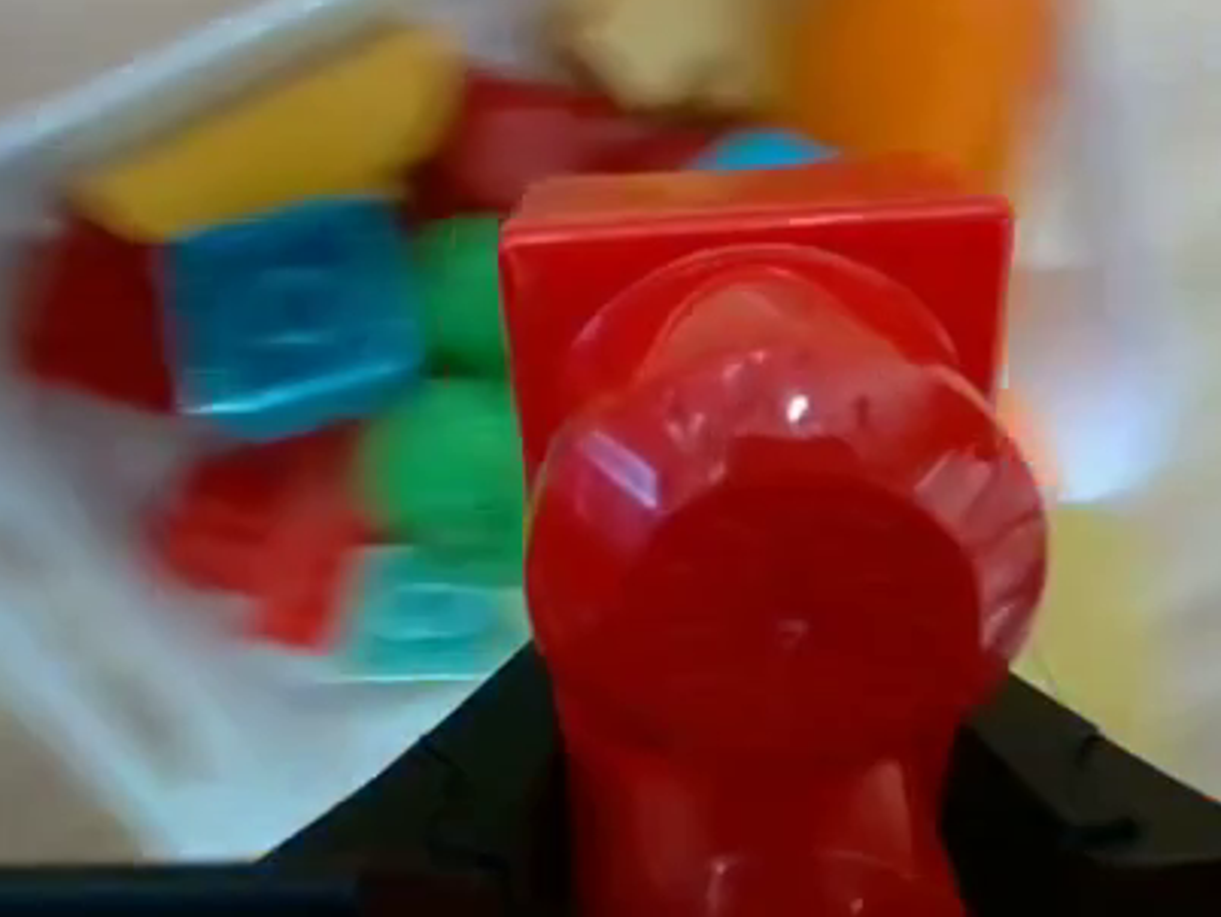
To get the yellow block near (326, 135) more centred, should the arm rotate the camera a bit left?
1. no
2. yes
2.
To group a napkin with the blue block near (293, 317), which side of the photo, left or right, should it be placed on?
1. left
2. right
1.
After rotating the image 180 degrees, would the blue block near (293, 317) be shown higher than the yellow block near (326, 135)?
1. no
2. yes
2.
Suppose the yellow block near (326, 135) is pushed on its left side, camera view. Does it slide toward the red block near (89, 305)?
1. yes
2. no
2.
Counting pixel columns from the left edge, does the red block near (89, 305) come before the middle column?
1. no
2. yes
2.
